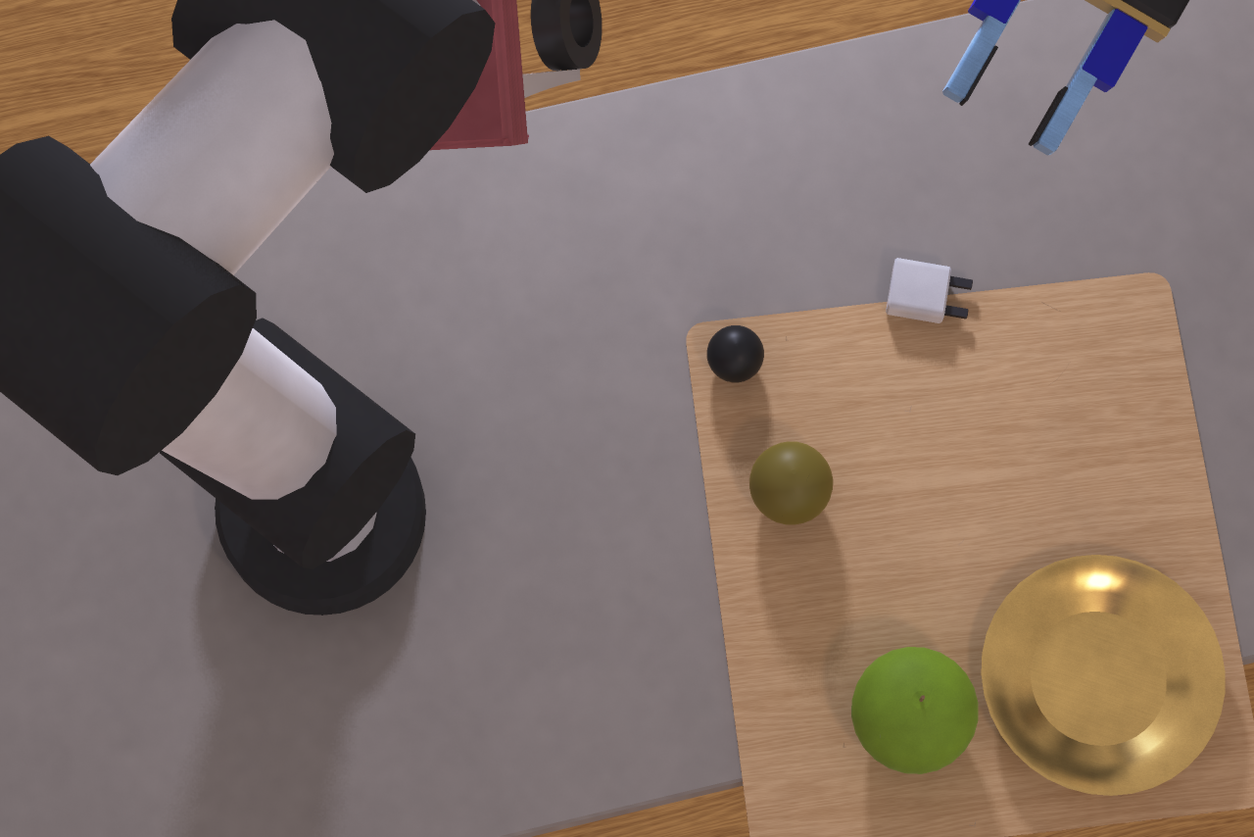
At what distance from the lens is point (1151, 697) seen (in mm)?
1610

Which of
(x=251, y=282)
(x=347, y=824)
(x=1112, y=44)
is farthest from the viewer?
(x=251, y=282)

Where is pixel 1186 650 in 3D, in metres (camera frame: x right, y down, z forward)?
(0.376, 0.155, 1.611)

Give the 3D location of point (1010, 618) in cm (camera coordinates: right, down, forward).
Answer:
(25.8, 13.5, 161.3)

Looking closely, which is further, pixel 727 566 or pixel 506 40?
pixel 727 566

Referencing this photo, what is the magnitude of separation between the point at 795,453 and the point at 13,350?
26.60 inches

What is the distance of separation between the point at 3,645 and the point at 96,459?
0.612 m

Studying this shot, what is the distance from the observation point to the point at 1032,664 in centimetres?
161.7

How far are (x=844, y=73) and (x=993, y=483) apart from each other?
32.4 cm

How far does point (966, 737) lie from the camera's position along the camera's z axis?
1552 millimetres

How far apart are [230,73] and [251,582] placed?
0.567 m

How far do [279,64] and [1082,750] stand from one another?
30.29 inches

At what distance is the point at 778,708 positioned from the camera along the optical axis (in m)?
1.614

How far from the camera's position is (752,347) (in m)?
1.649

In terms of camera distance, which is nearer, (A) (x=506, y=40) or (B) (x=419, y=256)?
(A) (x=506, y=40)

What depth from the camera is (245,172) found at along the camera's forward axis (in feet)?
3.622

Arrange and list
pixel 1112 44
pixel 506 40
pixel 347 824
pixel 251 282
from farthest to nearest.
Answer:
pixel 251 282 → pixel 347 824 → pixel 1112 44 → pixel 506 40

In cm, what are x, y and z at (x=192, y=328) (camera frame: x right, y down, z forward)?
(-19.2, -4.0, 106.2)

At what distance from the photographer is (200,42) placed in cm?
115.7

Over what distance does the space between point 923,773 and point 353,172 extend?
24.97 inches

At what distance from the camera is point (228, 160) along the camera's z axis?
1.100 metres

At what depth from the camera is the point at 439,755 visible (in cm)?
160.8
